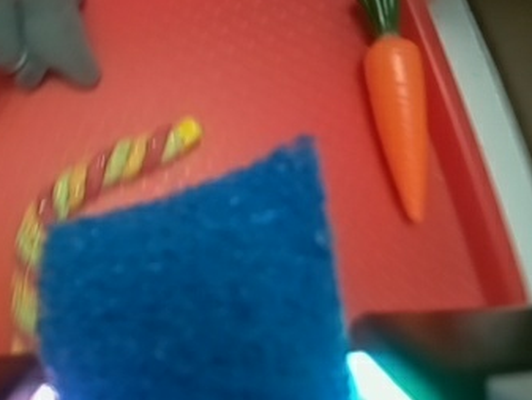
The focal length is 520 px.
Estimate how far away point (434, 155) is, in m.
0.278
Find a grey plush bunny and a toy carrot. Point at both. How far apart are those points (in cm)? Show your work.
Grey plush bunny: pixel (29, 33), depth ≈ 24.3 cm
Toy carrot: pixel (393, 68), depth ≈ 26.3 cm
Offset across the image ≈ 18.0 cm
Depth offset = 26.3 - 24.3 = 2.0 cm
Total distance = √(offset across the image² + depth offset²) = √(18.0² + 2.0²) = 18.1 cm
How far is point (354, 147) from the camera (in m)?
0.280
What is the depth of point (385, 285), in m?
0.273
